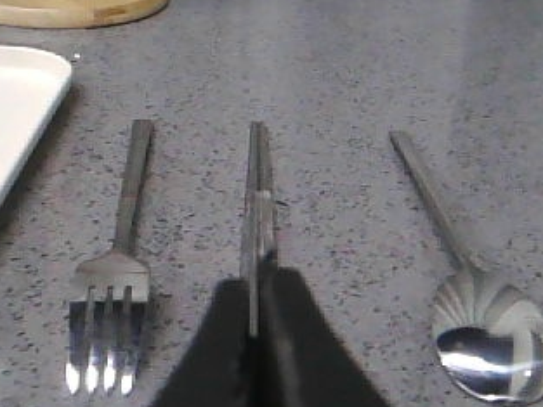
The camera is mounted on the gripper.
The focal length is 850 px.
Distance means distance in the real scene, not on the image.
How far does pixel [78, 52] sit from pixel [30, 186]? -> I get 0.159 metres.
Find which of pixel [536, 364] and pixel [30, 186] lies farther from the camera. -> Pixel [30, 186] sits farther back.
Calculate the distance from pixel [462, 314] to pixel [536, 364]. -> I get 0.025 metres.
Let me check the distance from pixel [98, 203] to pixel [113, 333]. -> Best guess: 0.090 metres.
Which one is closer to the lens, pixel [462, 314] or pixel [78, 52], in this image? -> Closer: pixel [462, 314]
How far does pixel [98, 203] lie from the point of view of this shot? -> Somewhere near 0.335 metres.
